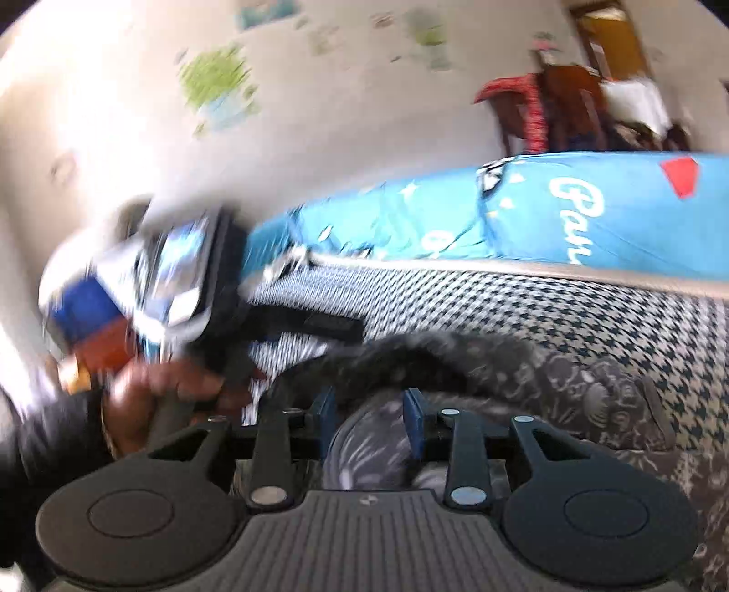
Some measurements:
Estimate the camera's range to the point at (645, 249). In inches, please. About 14 inches.
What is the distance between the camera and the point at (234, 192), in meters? About 1.39 meters.
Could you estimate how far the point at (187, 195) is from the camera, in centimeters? About 131 centimeters.
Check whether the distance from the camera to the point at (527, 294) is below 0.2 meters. Nope.
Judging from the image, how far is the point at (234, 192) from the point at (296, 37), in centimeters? About 87 centimeters.
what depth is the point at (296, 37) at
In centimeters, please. About 123 centimeters.
